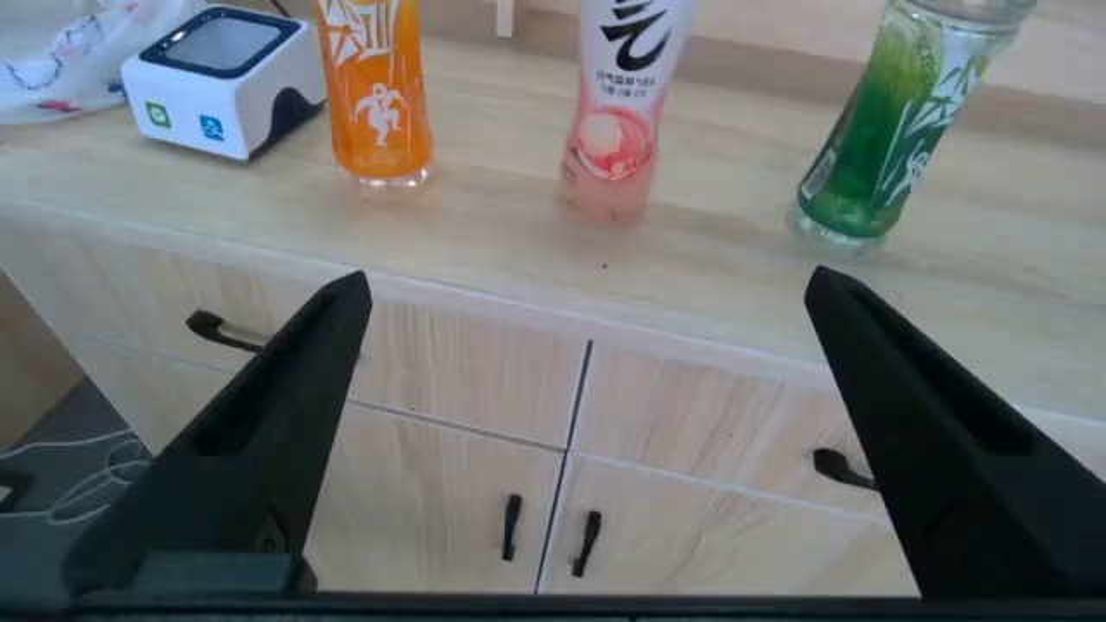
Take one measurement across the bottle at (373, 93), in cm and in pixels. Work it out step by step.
Real span: about 5.9 cm
Edges: (330, 98), (422, 88)
Span in the image = sqrt((422 - 330)^2 + (98 - 88)^2) = 93 px
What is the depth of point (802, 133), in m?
0.51
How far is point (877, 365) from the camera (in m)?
0.10
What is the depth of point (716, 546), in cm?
54.2
